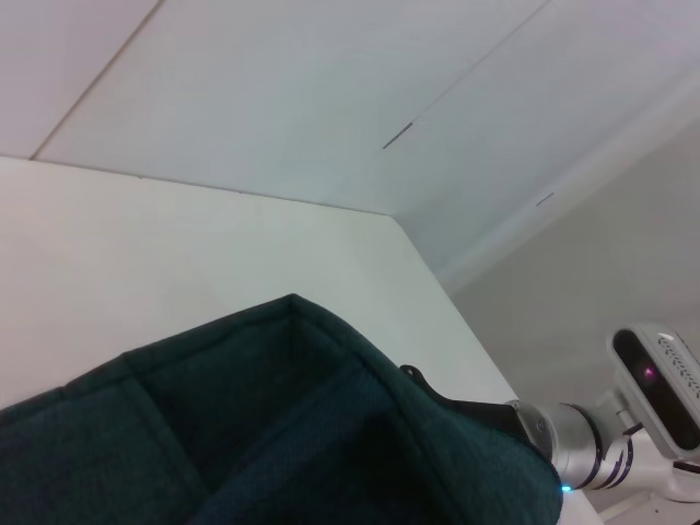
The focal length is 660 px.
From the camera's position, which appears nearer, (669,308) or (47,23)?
(47,23)

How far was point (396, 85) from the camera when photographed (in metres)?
0.626

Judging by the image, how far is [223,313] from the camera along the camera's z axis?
1.709 feet

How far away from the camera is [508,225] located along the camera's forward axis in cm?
133.8

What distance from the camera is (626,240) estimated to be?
1.452 metres

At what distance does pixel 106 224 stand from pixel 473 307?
1211mm

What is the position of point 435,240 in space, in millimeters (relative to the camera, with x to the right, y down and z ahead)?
(163, -45, 1175)

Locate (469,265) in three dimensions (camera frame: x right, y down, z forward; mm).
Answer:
(275, 0, 1450)

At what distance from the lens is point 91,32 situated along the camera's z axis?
390mm

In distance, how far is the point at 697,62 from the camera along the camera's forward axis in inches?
39.97

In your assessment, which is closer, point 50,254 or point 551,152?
point 50,254

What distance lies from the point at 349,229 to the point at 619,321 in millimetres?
890

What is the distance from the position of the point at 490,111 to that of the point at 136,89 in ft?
1.531

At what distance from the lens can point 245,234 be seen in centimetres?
62.5

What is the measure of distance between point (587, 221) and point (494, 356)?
370 mm

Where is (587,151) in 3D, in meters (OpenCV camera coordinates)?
(0.424, -0.198, 1.165)

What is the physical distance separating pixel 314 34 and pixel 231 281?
0.683ft

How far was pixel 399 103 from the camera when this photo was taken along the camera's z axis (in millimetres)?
663

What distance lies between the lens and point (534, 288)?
153.0cm

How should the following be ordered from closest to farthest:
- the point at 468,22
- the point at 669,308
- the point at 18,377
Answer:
the point at 18,377
the point at 468,22
the point at 669,308

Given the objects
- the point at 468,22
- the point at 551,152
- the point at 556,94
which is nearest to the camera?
the point at 468,22

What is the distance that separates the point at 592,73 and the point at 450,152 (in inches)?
7.90

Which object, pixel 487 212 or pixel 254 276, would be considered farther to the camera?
pixel 487 212
